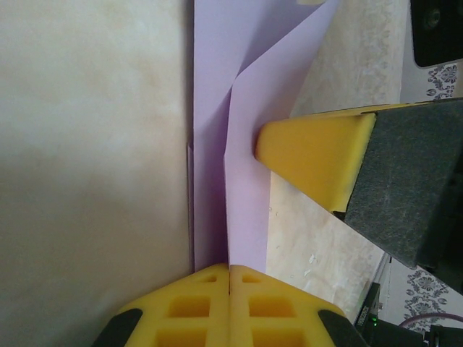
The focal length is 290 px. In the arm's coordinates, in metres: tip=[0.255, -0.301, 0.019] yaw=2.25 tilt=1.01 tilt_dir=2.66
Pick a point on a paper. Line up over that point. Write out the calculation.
Paper: pixel (256, 46)
Spot straight below the gripper: (208, 272)
Offset right in the image ≈ 0.023 m
Offset up in the image ≈ 0.081 m
Image right, in the arm's axes = (cos(yaw), sin(yaw)) = (cos(2.25), sin(2.25)) = (-0.628, 0.778)
Image up, in the arm's axes = (-sin(yaw), cos(yaw)) = (-0.778, -0.628)
Move = offset right * image right + offset up * image up = 0.023 * (-0.628, 0.778) + 0.081 * (-0.778, -0.628) = (-0.077, -0.033) m
Target = tip + move = (0.255, -0.301) + (-0.077, -0.033) = (0.178, -0.334) m
Distance to move = sqrt((-0.077)^2 + (-0.033)^2) = 0.084 m
Already lined up (within 0.02 m)? 0.084 >= 0.02, so no
